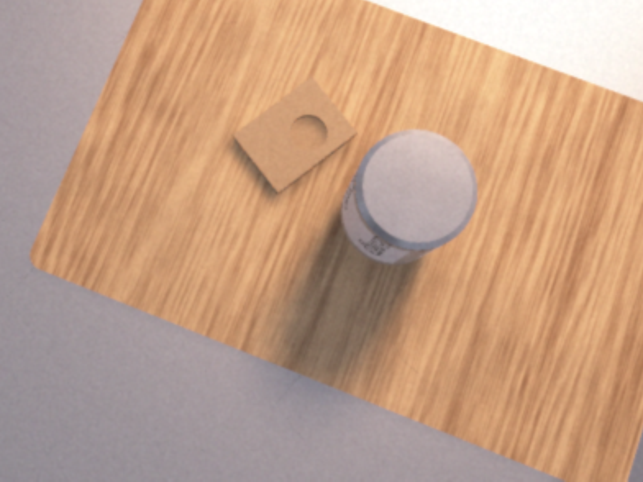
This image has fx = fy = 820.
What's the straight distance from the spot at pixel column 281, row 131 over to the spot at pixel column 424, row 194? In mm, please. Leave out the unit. 146
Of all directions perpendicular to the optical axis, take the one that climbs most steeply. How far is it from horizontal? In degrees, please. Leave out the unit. 8
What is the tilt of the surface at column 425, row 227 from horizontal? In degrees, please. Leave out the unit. 0
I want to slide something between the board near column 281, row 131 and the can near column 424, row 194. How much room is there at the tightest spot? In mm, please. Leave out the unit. 25
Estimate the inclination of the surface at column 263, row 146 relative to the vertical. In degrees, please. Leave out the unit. 90
